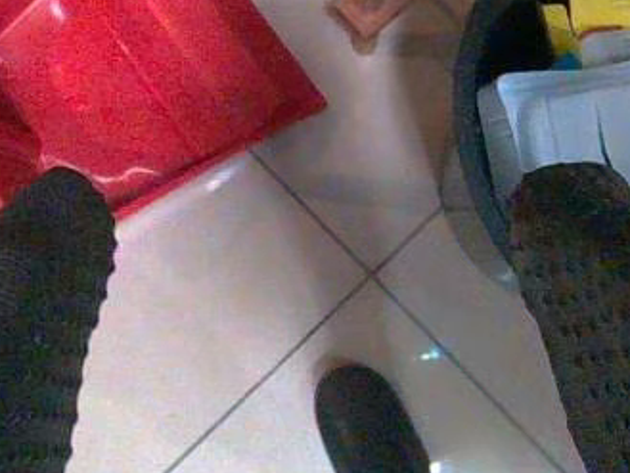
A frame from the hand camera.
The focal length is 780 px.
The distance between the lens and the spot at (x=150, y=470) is 25.0 in.
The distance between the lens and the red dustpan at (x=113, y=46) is 25.3 in.
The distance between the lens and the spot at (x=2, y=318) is 2.6 in.
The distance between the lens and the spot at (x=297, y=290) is 25.1 in.
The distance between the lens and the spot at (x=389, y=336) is 25.1 in.
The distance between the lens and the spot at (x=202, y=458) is 25.0 in.
